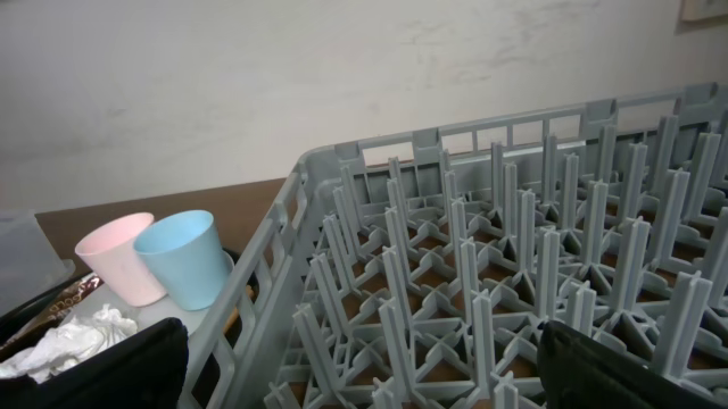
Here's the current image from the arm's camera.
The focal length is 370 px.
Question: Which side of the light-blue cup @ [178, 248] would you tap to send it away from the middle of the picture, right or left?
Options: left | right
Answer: right

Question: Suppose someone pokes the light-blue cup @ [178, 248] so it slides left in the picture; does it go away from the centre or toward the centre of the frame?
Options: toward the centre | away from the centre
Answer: away from the centre

